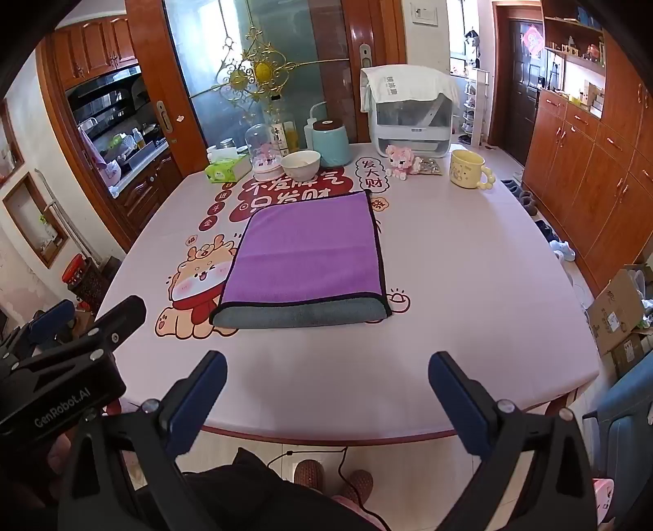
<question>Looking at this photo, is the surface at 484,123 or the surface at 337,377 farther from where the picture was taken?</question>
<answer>My answer is the surface at 484,123.</answer>
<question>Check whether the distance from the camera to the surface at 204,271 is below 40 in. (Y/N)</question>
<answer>Y</answer>
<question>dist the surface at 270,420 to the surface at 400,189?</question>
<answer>About 22.4 in apart.</answer>
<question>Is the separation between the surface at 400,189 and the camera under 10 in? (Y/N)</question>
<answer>N</answer>
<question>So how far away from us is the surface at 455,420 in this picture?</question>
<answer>Its depth is about 3.1 in.</answer>
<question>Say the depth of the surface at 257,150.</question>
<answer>Looks like 25.4 in.</answer>
